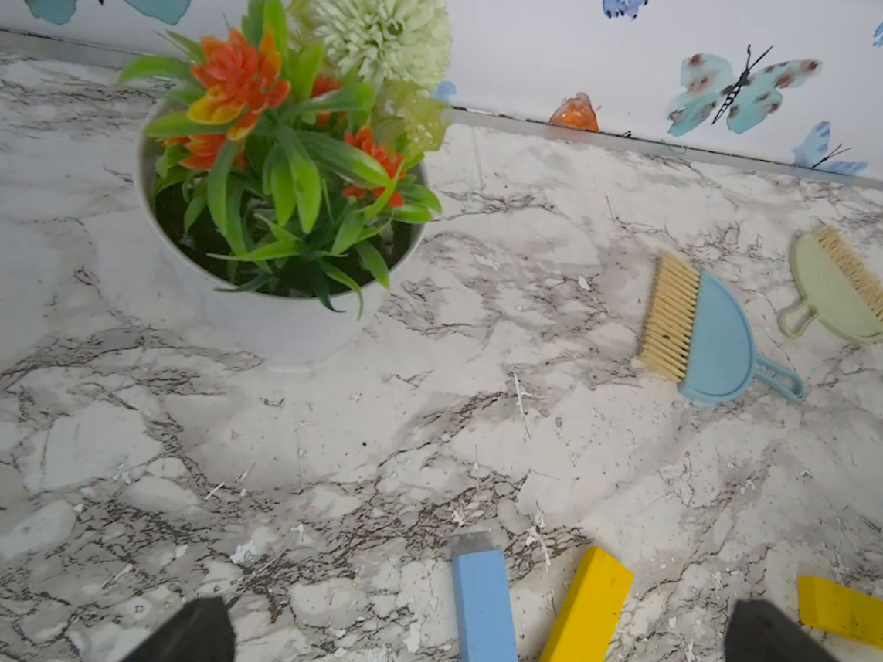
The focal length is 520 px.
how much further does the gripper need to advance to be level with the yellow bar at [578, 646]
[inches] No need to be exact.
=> 5 inches
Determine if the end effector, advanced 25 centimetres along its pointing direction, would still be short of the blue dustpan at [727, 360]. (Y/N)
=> Y
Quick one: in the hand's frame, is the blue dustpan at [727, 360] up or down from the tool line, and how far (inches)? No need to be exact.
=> down 5 inches
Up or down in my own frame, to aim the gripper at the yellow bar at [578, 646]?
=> down
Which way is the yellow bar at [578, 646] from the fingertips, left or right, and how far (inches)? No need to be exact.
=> right 2 inches
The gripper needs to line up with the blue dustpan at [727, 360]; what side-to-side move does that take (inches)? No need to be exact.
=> right 8 inches
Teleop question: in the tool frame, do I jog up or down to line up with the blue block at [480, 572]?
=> down
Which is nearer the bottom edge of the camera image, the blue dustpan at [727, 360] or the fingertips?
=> the fingertips
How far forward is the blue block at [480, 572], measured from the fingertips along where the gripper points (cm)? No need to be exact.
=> 14 centimetres
